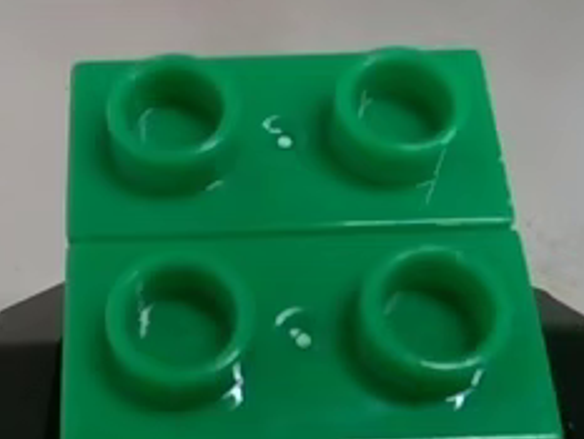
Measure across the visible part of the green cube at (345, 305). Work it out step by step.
True span ≈ 3.4 cm
Endpoints: (65, 317), (531, 298)
Span in the image = √((531 − 65)² + (317 − 298)²) = 466 px
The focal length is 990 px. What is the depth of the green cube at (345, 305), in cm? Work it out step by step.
Distance = focal length × true span / span in the image = 990 × 3.4 / 466 = 7.2 cm
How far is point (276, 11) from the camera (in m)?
0.129
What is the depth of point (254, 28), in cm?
12.7
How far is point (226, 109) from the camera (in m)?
0.077
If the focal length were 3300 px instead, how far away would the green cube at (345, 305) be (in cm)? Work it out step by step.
Distance = focal length × true span / span in the image = 3300 × 3.4 / 466 = 24.1 cm
